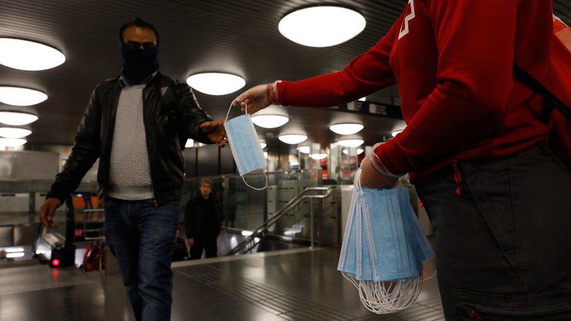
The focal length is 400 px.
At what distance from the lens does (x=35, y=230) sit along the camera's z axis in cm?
1060

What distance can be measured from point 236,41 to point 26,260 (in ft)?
18.0

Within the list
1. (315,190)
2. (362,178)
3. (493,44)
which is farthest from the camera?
(315,190)

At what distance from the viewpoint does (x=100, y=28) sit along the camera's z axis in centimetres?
574

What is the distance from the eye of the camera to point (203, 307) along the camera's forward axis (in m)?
3.52

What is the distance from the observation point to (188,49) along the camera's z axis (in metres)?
6.69

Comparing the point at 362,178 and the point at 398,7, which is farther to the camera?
the point at 398,7

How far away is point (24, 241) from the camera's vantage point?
10.6 m

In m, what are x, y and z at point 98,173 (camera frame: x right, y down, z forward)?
(-0.95, 0.07, 2.01)

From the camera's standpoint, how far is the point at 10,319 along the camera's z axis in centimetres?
325

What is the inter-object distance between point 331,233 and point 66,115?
28.5 feet

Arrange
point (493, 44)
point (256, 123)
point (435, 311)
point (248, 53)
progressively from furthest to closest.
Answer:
point (256, 123) > point (248, 53) > point (435, 311) > point (493, 44)

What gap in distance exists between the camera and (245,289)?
4133 mm

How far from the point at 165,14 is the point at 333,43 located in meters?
2.32

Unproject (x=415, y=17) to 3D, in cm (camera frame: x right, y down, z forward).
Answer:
(27, -30, 83)

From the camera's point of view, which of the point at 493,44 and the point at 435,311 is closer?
the point at 493,44

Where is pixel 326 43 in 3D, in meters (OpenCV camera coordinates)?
(0.57, -1.62, 5.47)

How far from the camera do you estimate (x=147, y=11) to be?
5.25 meters

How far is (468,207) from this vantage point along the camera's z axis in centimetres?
76

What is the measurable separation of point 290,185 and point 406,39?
1037cm

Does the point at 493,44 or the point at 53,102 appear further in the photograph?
the point at 53,102

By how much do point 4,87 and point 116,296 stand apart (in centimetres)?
656

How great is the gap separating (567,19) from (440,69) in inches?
266
